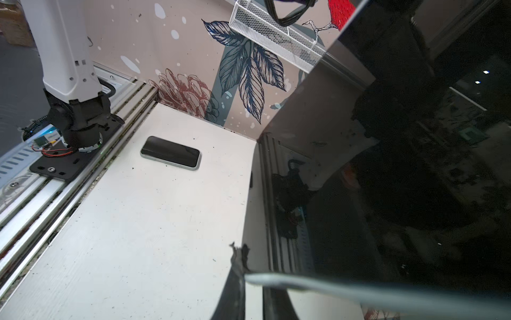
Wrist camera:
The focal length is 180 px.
The phone is approximately 6.6 centimeters in width.
The camera is separated from the phone by 50.8 centimeters.
